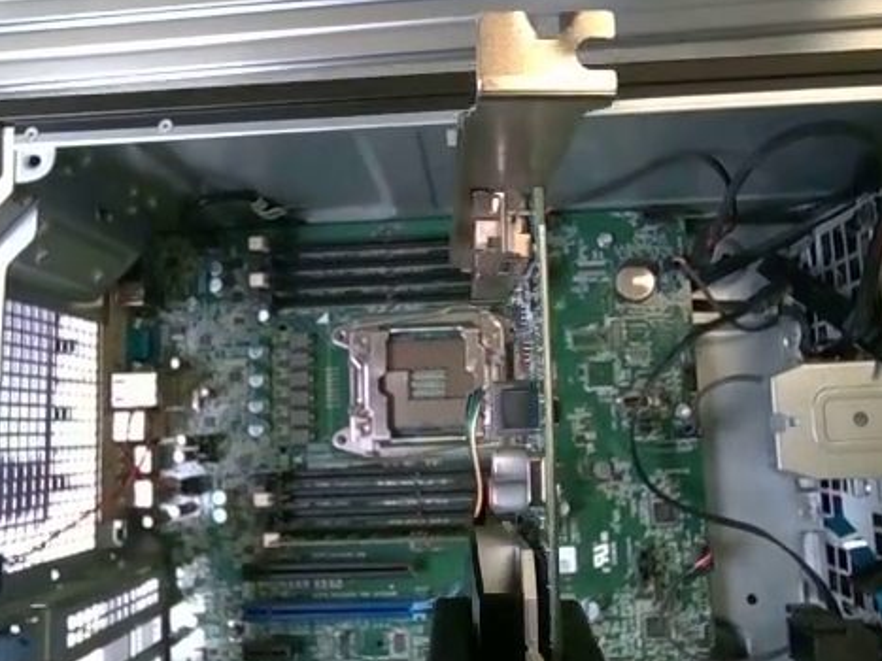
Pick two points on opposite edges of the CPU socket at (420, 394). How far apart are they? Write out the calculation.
Physical size ~ 7.3 cm
Endpoints: (420, 316), (420, 452)
Size in pixels = 452 - 316 = 136 px
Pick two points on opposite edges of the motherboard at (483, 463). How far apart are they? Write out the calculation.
Physical size ~ 28.8 cm
Endpoints: (156, 476), (697, 456)
Size in pixels = sqrt((697 - 156)**2 + (476 - 456)**2) = 541 px
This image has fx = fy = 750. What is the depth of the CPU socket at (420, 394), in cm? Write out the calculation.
Depth = focal length * physical size / size in pixels = 750 * 7.3 / 136 = 40.3 cm
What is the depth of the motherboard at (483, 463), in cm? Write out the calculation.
Depth = focal length * physical size / size in pixels = 750 * 28.8 / 541 = 39.9 cm
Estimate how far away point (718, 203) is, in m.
0.386
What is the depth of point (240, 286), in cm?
41.2
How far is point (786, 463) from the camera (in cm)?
30.6
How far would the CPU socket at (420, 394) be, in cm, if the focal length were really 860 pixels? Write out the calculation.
Depth = focal length * physical size / size in pixels = 860 * 7.3 / 136 = 46.2 cm
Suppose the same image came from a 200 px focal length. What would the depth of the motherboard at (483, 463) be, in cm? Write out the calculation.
Depth = focal length * physical size / size in pixels = 200 * 28.8 / 541 = 10.6 cm
